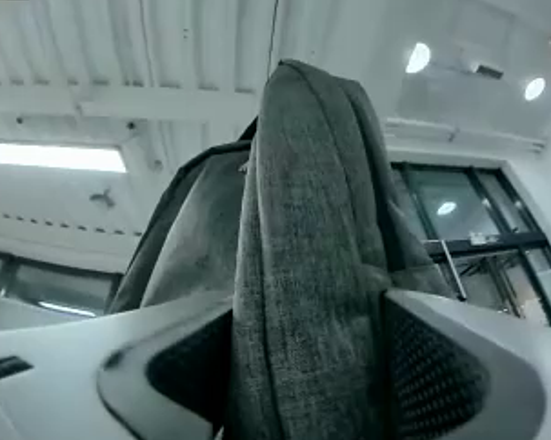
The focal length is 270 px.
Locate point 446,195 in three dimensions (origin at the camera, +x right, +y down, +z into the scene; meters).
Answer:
(2.960, -0.310, 4.294)

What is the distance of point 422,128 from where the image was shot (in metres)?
3.862

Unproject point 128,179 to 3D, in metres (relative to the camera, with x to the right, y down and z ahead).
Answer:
(-1.362, -0.324, 2.450)

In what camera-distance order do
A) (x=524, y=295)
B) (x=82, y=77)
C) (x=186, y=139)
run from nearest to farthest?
1. (x=82, y=77)
2. (x=186, y=139)
3. (x=524, y=295)

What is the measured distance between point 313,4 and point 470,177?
483.6 centimetres

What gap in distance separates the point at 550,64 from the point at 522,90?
0.620 m

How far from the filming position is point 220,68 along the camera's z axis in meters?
1.572

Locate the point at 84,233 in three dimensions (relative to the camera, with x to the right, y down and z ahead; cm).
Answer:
(-234.3, 26.6, 322.5)

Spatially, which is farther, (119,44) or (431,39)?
(431,39)

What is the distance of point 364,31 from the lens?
131.5 cm

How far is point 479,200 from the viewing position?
13.832 ft

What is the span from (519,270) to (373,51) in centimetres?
417.8

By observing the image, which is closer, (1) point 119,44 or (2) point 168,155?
(1) point 119,44

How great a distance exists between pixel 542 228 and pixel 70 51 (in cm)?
638.3

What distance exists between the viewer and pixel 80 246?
345.4 cm

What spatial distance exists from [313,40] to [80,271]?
13.528 ft

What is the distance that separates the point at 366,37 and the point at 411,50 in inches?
11.91

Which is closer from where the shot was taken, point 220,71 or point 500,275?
point 220,71

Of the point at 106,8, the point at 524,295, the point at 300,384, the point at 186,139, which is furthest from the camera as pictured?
the point at 524,295

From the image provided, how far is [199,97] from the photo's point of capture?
5.644 ft

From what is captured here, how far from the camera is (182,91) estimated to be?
1.706 metres

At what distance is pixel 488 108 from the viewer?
3467 millimetres

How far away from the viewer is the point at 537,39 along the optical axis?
226.2 centimetres
